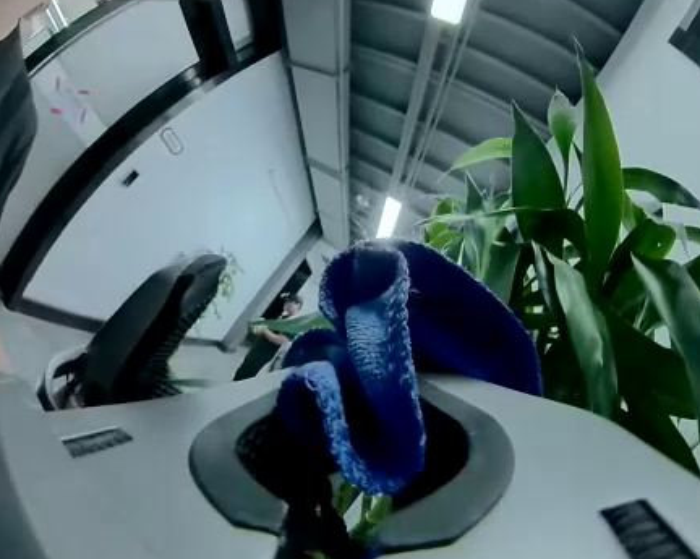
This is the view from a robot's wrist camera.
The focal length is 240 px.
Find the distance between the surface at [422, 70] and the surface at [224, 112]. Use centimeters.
192.0
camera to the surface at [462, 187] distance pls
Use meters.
2.429
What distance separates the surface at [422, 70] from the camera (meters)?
1.465
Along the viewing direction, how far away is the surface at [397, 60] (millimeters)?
1536
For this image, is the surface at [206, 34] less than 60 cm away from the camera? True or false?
false
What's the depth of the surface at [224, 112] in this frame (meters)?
1.954
